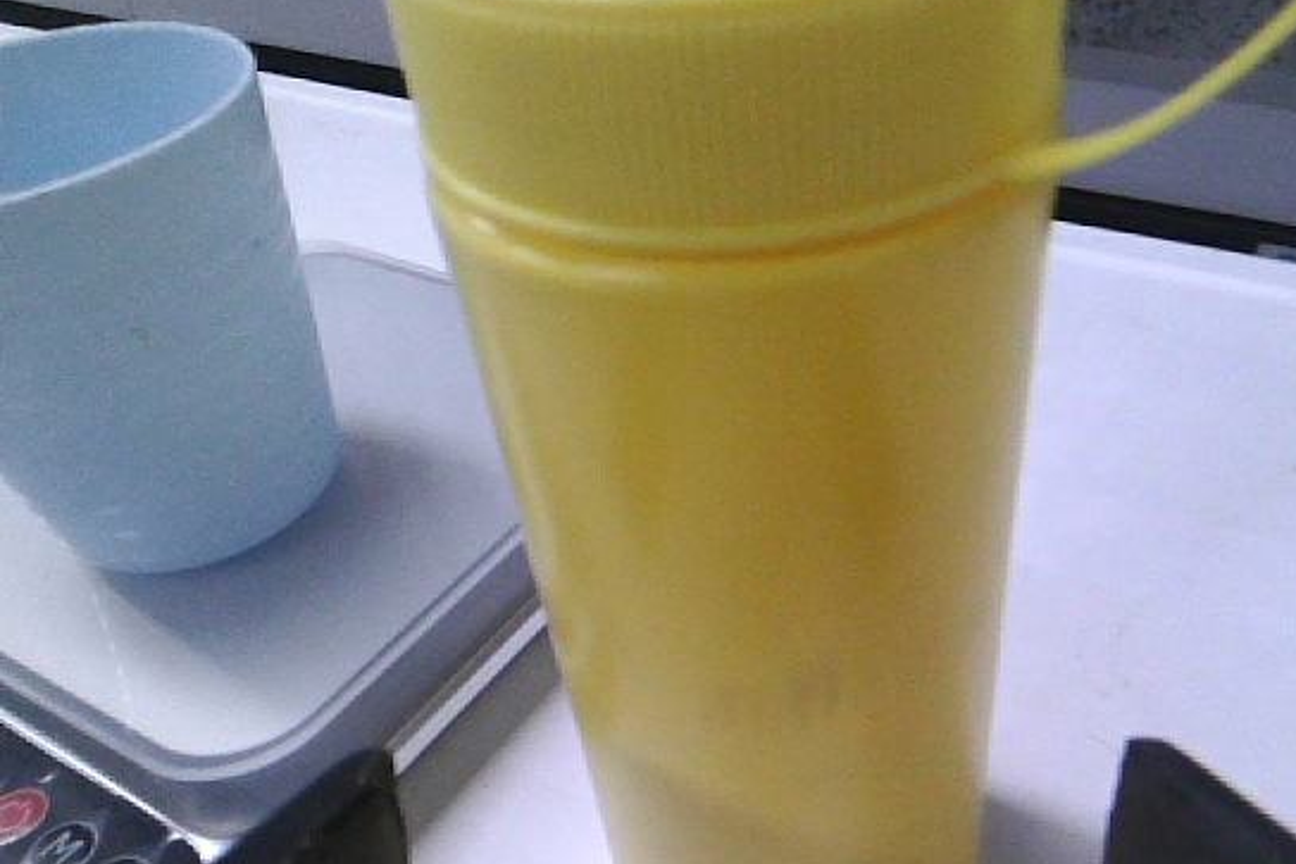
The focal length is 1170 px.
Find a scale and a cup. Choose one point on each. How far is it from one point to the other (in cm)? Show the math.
Scale: at (172, 705), depth ≈ 20.7 cm
Cup: at (167, 422), depth ≈ 20.1 cm
Difference across the image ≈ 4.9 cm
Depth difference = 20.7 - 20.1 = 0.6 cm
Total distance = sqrt(difference across the image^2 + depth difference^2) = sqrt(4.9^2 + 0.6^2) = 4.9 cm
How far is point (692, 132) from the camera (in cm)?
8.8
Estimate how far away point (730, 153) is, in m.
0.089
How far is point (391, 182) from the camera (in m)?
0.447
